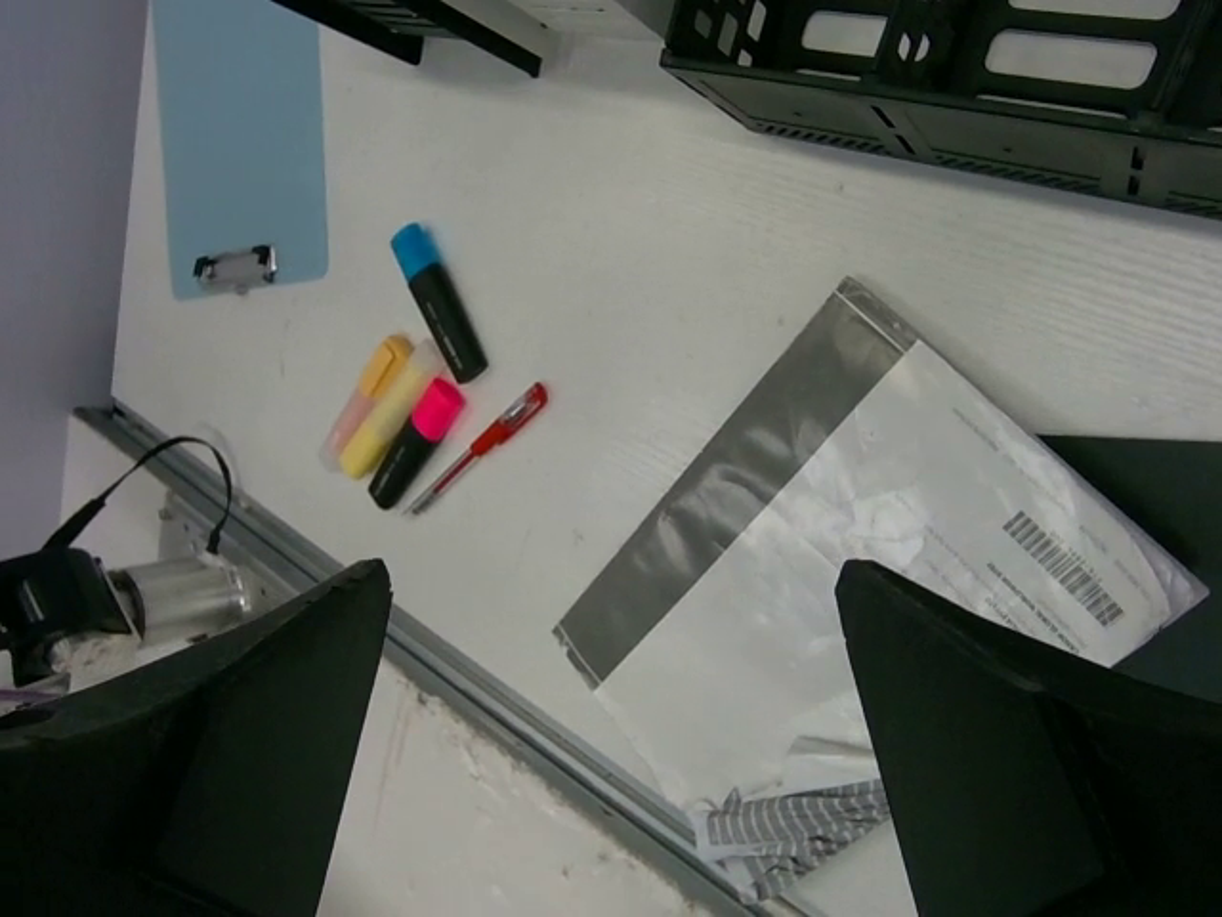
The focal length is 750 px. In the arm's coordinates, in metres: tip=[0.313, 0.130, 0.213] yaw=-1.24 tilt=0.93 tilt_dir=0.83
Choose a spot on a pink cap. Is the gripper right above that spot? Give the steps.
Pink cap: pixel (443, 402)
Spot straight below the gripper: (877, 491)
Gap right in the picture ~ -0.263 m
Gap up in the picture ~ 0.043 m
Picture right, in the arm's axes = (cos(yaw), sin(yaw)) = (cos(-1.24), sin(-1.24)) = (0.325, -0.946)
Picture up, in the arm's axes = (-sin(yaw), cos(yaw)) = (0.946, 0.325)
Move = gap right * picture right + gap up * picture up = -0.263 * (0.325, -0.946) + 0.043 * (0.946, 0.325) = (-0.045, 0.263) m
New position = tip + move = (0.313, 0.130) + (-0.045, 0.263) = (0.268, 0.393) m
Distance to move = sqrt((-0.045)**2 + 0.263**2) = 0.267 m
Lined up (within 0.02 m)? 0.267 >= 0.02, so no
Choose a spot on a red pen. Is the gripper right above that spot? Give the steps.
Red pen: pixel (531, 402)
Spot straight below the gripper: (877, 491)
Gap right in the picture ~ -0.199 m
Gap up in the picture ~ 0.041 m
Picture right, in the arm's axes = (cos(yaw), sin(yaw)) = (cos(-1.24), sin(-1.24)) = (0.325, -0.946)
Picture up, in the arm's axes = (-sin(yaw), cos(yaw)) = (0.946, 0.325)
Move = gap right * picture right + gap up * picture up = -0.199 * (0.325, -0.946) + 0.041 * (0.946, 0.325) = (-0.026, 0.202) m
New position = tip + move = (0.313, 0.130) + (-0.026, 0.202) = (0.287, 0.332) m
Distance to move = sqrt((-0.026)**2 + 0.202**2) = 0.204 m
Lined up (within 0.02 m)? 0.204 >= 0.02, so no
